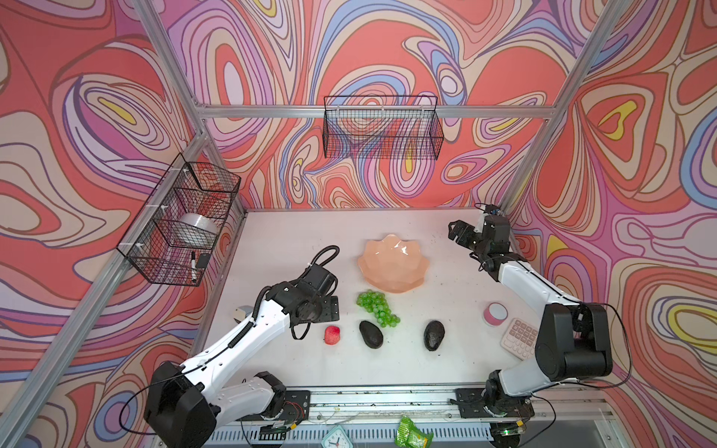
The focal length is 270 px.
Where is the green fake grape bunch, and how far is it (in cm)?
(376, 302), 90.0 cm
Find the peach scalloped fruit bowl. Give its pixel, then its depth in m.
(394, 265), 1.033 m
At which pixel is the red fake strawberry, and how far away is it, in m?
(331, 336), 0.825 m
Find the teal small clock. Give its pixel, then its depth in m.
(337, 437), 0.685 m
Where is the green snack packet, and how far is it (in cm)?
(407, 435), 70.1 cm
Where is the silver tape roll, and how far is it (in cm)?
(198, 229), 71.0 cm
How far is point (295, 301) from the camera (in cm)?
54.1
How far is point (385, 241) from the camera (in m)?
1.06
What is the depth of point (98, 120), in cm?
59.1
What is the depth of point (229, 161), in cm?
106.5
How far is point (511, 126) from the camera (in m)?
0.99
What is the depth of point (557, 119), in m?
0.93
